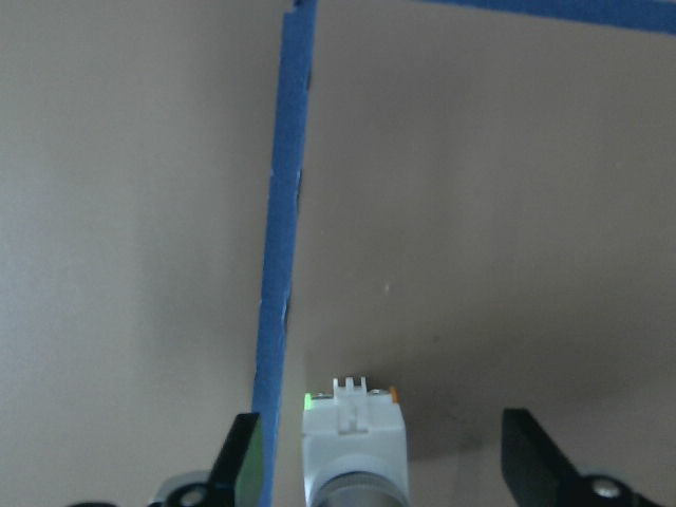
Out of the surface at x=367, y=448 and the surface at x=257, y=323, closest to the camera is the surface at x=367, y=448.
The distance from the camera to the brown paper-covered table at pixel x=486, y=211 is 0.16 meters.
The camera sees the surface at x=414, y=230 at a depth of 0.16 meters.
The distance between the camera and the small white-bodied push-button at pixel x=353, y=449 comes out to 0.13 meters.
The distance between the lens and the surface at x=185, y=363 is 0.17 meters.
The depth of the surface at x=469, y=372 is 0.17 meters.
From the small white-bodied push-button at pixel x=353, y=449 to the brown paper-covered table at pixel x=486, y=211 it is 0.09 meters.
